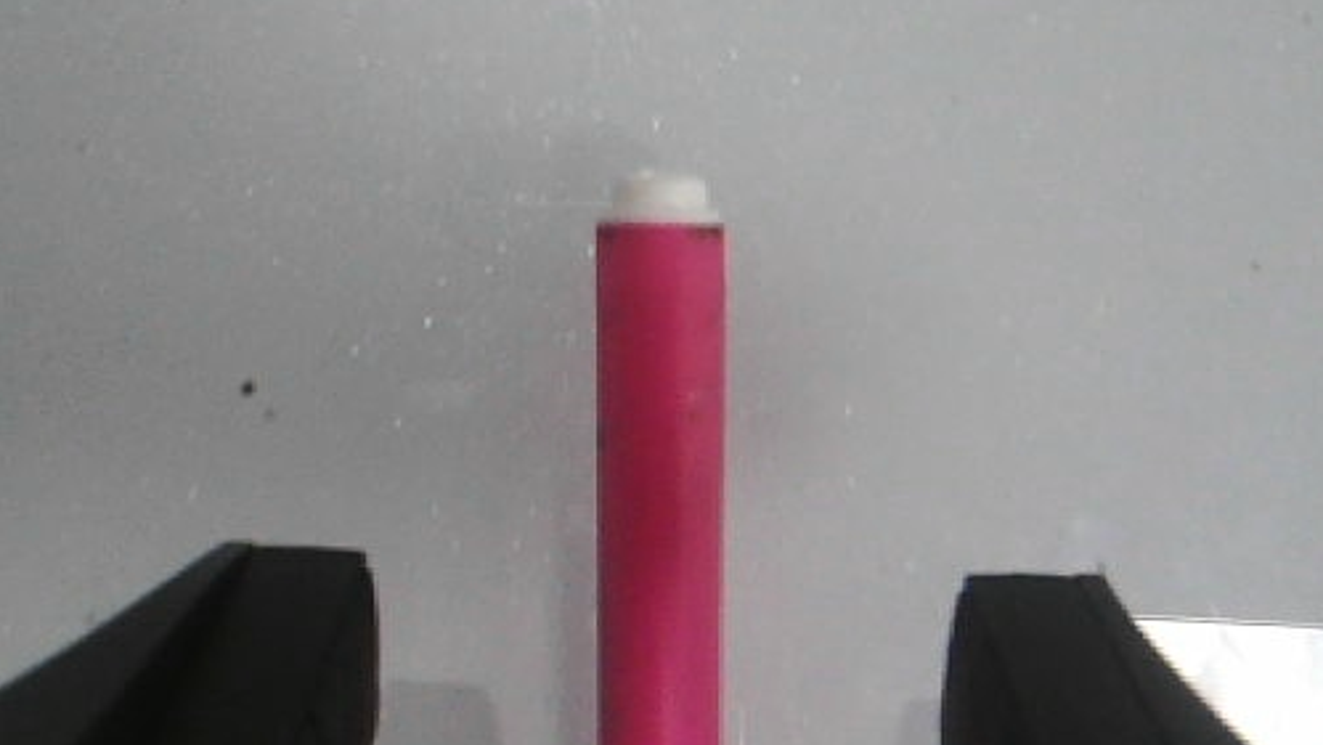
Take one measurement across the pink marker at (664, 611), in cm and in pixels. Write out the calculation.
Real size ≈ 1.5 cm
Edges: (600, 611), (719, 611)
Size in the image = 719 - 600 = 119 px
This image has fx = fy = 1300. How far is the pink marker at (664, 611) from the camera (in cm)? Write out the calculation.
Distance from the camera = focal length * real size / size in the image = 1300 * 1.5 / 119 = 16.4 cm
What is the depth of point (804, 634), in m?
0.172
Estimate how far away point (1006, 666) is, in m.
0.098
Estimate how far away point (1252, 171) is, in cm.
16.9
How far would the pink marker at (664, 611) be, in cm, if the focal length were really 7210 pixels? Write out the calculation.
Distance from the camera = focal length * real size / size in the image = 7210 * 1.5 / 119 = 90.9 cm
